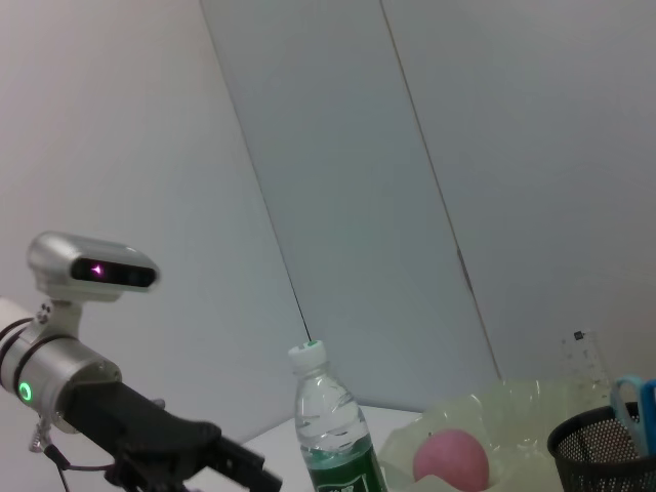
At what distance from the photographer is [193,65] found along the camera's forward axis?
0.98 meters

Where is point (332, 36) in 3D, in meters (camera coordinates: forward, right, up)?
(0.758, -0.003, 0.257)

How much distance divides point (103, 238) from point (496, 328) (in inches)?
21.57

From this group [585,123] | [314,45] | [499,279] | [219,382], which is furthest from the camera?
[219,382]

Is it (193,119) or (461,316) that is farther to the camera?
(193,119)

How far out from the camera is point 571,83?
0.52 metres

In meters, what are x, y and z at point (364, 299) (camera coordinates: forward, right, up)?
(0.866, 0.041, -0.073)

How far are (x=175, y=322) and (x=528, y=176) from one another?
0.56 m

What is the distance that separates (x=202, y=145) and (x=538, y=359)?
1.964 feet

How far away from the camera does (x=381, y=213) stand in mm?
777

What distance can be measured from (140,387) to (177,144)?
0.36 meters

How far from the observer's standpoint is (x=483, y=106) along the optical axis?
1.969 ft

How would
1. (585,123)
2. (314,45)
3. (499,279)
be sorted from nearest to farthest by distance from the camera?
(585,123)
(499,279)
(314,45)

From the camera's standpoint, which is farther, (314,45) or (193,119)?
(193,119)

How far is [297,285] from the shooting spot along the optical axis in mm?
1012

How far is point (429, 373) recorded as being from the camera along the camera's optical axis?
0.79 meters

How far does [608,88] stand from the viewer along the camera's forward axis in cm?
49.4

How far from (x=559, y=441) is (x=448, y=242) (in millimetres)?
331

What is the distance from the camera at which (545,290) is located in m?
0.60

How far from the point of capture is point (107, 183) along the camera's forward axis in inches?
34.84

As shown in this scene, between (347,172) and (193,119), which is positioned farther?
(193,119)

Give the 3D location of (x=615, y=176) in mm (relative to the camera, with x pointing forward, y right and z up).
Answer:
(511, 229, 58)

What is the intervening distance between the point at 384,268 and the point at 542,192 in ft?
0.90
